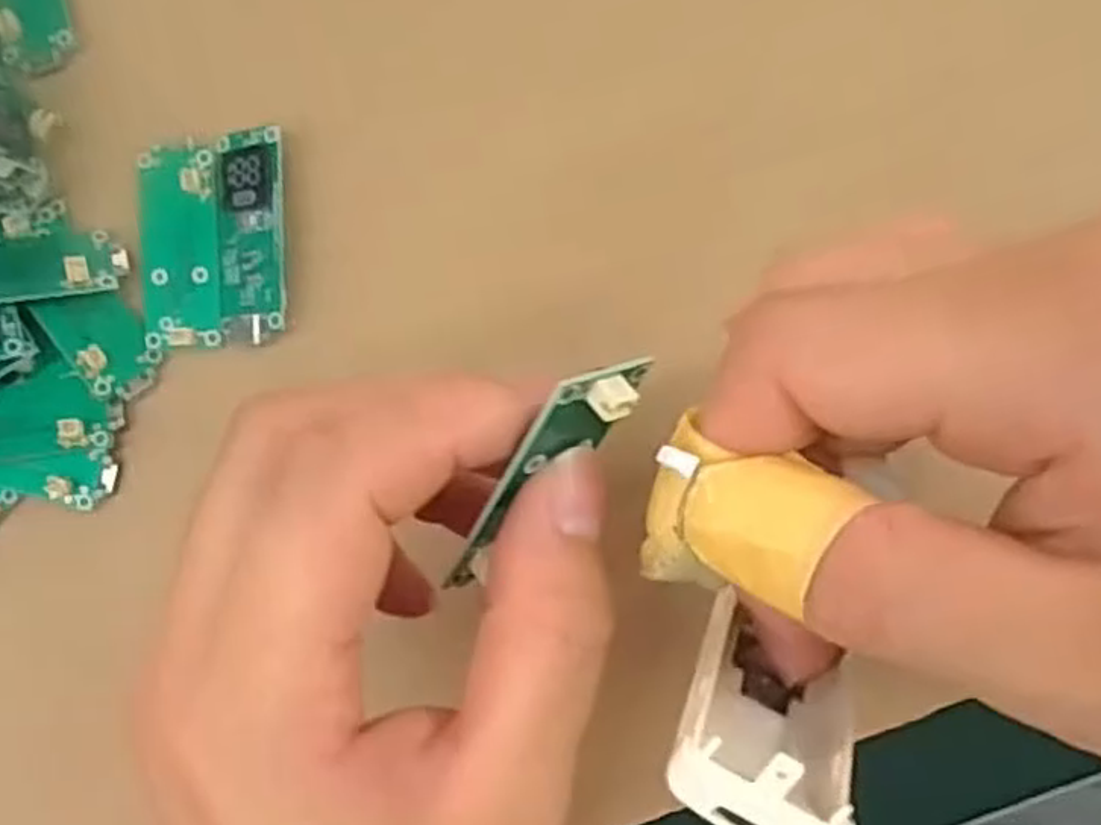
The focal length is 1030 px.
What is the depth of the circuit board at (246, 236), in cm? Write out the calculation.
Endpoints: (248, 129), (255, 346)
Physical size: about 5.2 cm
Apparent size = sqrt((255 - 248)^2 + (346 - 129)^2) = 217 px
Depth = focal length * physical size / apparent size = 1030 * 5.2 / 217 = 24.7 cm
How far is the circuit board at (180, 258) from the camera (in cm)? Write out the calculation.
Endpoints: (174, 144), (183, 348)
Physical size: about 5.0 cm
Apparent size = sqrt((183 - 174)^2 + (348 - 144)^2) = 204 px
Depth = focal length * physical size / apparent size = 1030 * 5.0 / 204 = 25.2 cm
